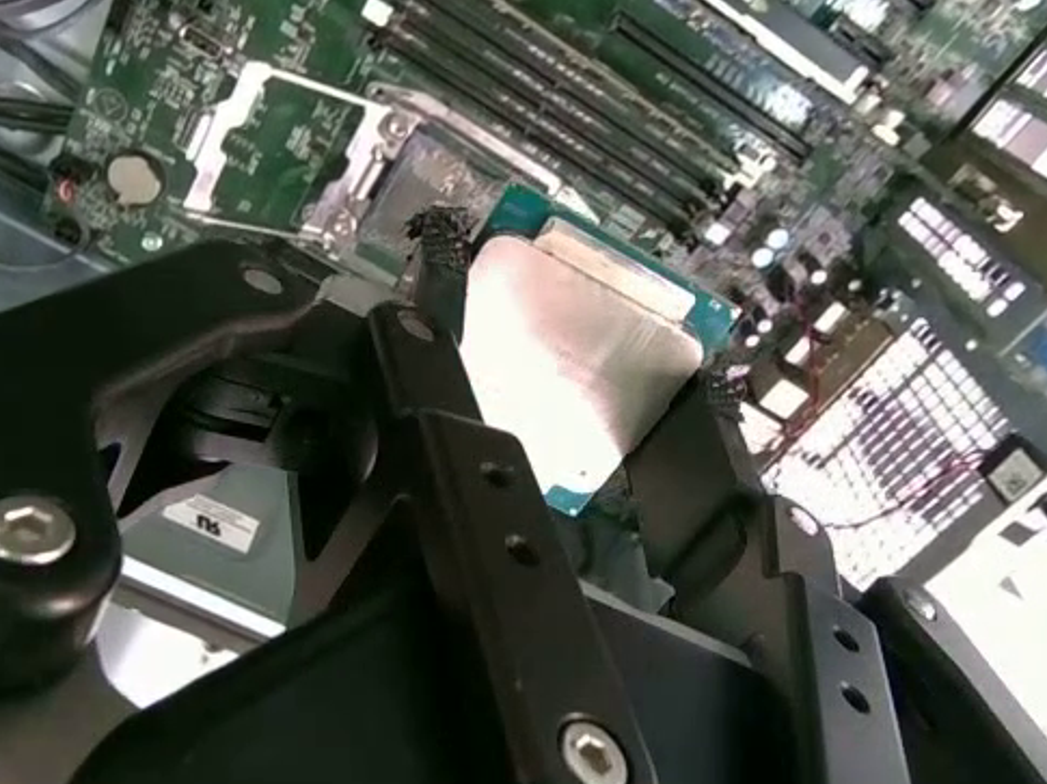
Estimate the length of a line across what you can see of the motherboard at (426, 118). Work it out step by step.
Physical span: about 33.9 cm
Endpoints: (76, 118), (970, 118)
Span in pixels = 970 - 76 = 894 px
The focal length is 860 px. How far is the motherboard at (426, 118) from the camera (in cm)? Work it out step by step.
Distance from the camera = focal length * physical span / span in pixels = 860 * 33.9 / 894 = 32.6 cm
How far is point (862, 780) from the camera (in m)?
0.073
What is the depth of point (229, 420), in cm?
10.1
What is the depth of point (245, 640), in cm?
25.8
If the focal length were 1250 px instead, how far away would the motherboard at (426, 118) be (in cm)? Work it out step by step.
Distance from the camera = focal length * physical span / span in pixels = 1250 * 33.9 / 894 = 47.4 cm
